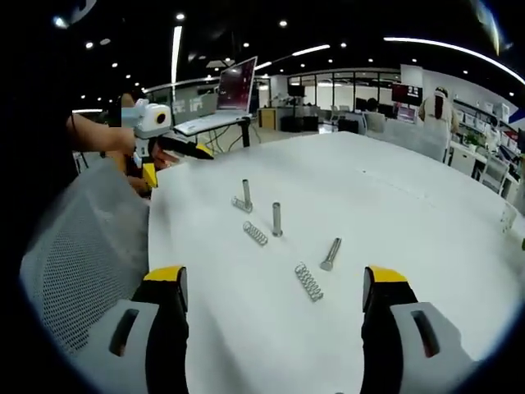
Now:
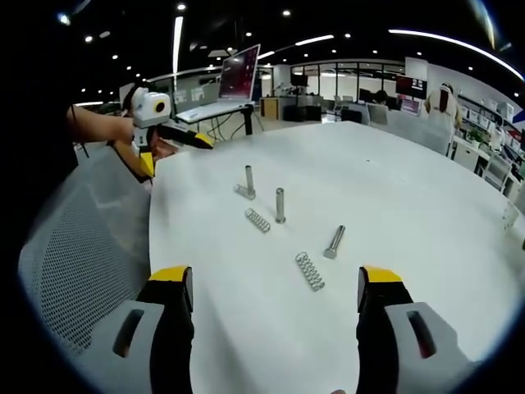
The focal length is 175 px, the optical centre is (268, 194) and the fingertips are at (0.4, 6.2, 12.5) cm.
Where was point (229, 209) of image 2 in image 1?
[227, 222]
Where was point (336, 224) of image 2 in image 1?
[333, 236]
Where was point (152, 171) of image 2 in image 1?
[154, 182]
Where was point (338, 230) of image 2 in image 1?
[334, 242]
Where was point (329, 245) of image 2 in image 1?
[325, 257]
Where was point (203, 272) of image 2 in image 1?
[200, 284]
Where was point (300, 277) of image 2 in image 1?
[299, 288]
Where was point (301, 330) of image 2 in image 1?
[300, 340]
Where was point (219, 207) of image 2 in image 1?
[217, 220]
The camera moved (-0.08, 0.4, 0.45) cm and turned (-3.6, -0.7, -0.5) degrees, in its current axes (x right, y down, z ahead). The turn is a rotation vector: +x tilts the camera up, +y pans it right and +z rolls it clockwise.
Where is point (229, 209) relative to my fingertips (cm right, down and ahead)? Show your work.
Same point in image 1: (227, 222)
Lens distortion: small
Corrected for the turn = (227, 222) rotated by (3.6, 0.7, 0.5) degrees = (229, 210)
Shift in y = 210 - 209 = 1 px, too small to triangulate
Estimated depth ~ 31.1 cm
Right of the camera ~ -7.2 cm
Down from the camera ~ 2.8 cm
From the fingertips = (right, down, depth) - fingertips = (-7.2, 2.8, 31.1) - (0.4, 6.2, 12.5) = (-7.6, -3.4, 18.6) cm
Between the fingers? no
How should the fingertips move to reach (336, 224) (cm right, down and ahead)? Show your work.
Same point in image 1: (333, 236)
Lens distortion: small
Corrected for the turn = (333, 236) rotated by (3.6, 0.7, 0.5) degrees = (334, 225)
Shift in x = 334 - 336 = -2 px, too small to triangulate
Estimated depth ~ 26.5 cm
Right of the camera ~ 11.0 cm
Down from the camera ~ 4.9 cm
From the fingertips = (right, down, depth) - fingertips = (11.0, 4.9, 26.5) - (0.4, 6.2, 12.5) = (10.6, -1.3, 14.0) cm
Between the fingers? no
